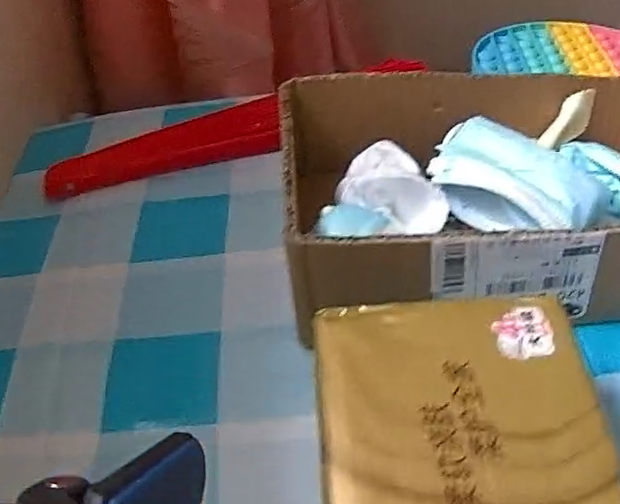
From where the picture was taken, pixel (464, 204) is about 12.9 inches away.
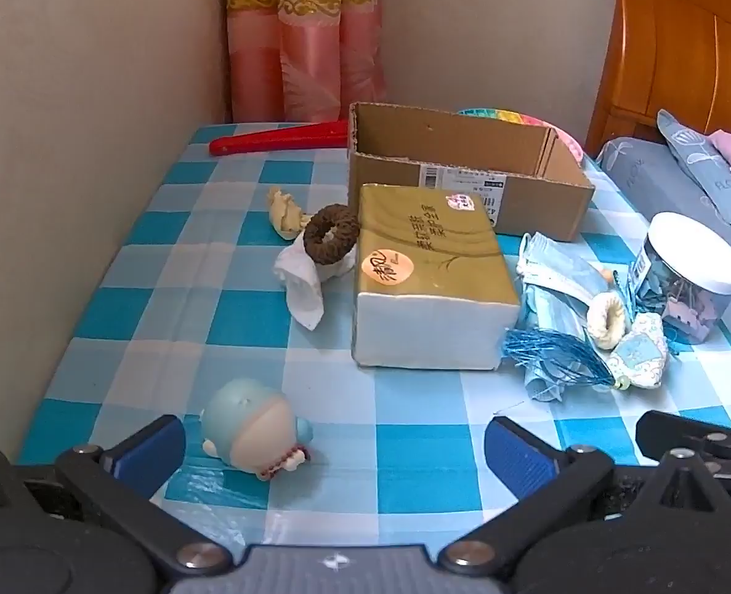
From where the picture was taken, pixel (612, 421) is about 10.4 inches away.
